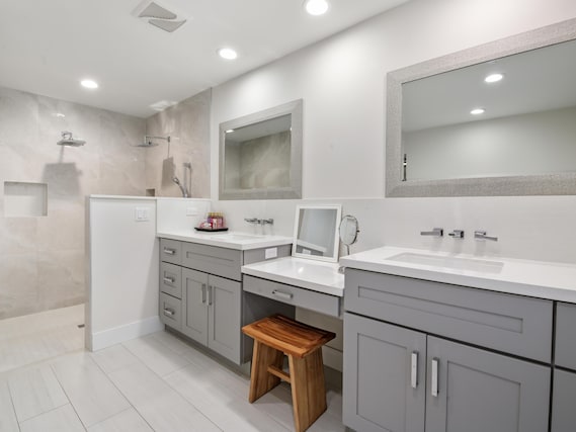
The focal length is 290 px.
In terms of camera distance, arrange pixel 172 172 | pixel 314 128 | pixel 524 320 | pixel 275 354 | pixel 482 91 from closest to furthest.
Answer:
pixel 524 320 → pixel 482 91 → pixel 275 354 → pixel 314 128 → pixel 172 172

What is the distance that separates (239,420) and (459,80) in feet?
7.12

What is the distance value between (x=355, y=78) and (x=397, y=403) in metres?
1.85

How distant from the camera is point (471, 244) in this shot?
4.84ft

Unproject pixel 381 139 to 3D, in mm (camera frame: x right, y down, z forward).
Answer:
(589, -484, 1786)

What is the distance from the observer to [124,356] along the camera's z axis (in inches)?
86.8

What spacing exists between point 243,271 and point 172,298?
3.32ft

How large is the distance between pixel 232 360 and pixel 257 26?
7.43ft

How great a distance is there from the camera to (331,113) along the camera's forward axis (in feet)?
6.63

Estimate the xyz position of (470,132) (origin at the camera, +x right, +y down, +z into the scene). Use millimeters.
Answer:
(969, -446, 1488)

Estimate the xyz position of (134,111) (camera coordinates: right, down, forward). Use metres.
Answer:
(-1.96, -1.33, 3.76)

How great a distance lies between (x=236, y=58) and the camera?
7.92 ft

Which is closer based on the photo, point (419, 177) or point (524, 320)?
point (524, 320)

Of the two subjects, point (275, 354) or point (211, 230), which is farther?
point (211, 230)

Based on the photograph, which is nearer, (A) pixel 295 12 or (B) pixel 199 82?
(A) pixel 295 12

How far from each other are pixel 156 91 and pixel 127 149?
3.65 ft

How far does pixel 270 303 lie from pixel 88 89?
9.63 feet

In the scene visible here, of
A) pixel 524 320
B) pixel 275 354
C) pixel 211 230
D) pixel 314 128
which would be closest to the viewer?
pixel 524 320

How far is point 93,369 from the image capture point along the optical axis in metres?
2.03

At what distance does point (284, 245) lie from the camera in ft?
7.19

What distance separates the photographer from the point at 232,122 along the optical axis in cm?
275

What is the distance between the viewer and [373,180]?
1825 mm

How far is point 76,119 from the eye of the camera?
3.45 meters
